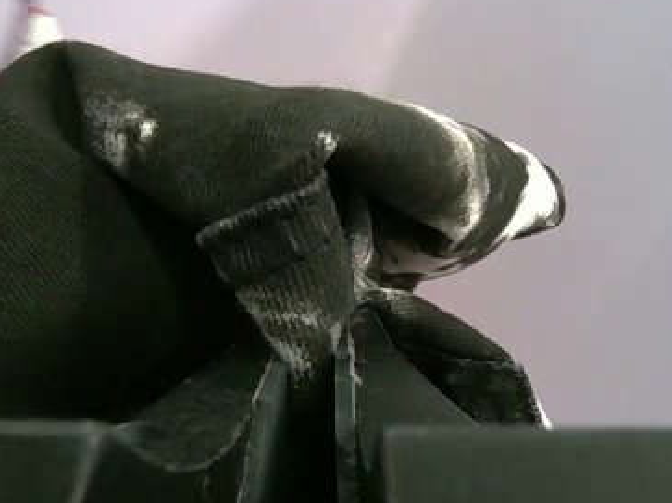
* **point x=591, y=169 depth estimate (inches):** 27.1
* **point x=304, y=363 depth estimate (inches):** 4.2
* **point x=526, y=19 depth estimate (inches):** 29.1
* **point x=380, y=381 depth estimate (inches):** 3.8
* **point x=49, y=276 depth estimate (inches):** 4.6
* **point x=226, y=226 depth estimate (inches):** 4.3
